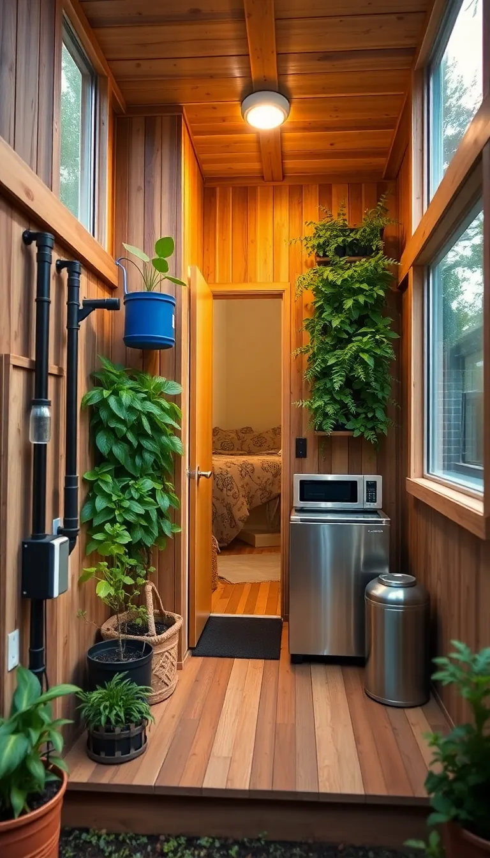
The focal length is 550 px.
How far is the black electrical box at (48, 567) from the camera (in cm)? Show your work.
Endpoints: (46, 535), (45, 599)
Physical size ≈ 20.7 cm
Size in the image = √((46 − 45)² + (599 − 535)²) = 64 px
Depth = focal length × physical size / size in the image = 550 × 20.7 / 64 = 177.9 cm
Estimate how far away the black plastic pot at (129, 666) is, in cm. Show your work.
Endpoints: (86, 665), (151, 665)
Physical size ≈ 25.5 cm
Size in the image = 151 − 86 = 65 px
Depth = focal length × physical size / size in the image = 550 × 25.5 / 65 = 215.8 cm
